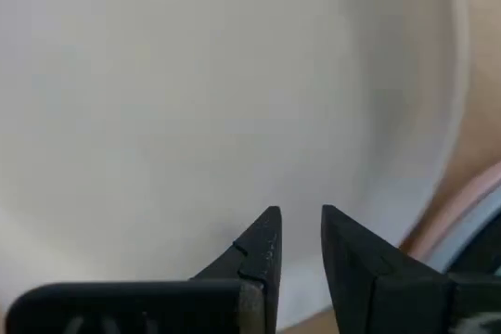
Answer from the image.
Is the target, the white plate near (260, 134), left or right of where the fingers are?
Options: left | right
left
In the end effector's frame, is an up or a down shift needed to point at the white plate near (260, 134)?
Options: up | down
up
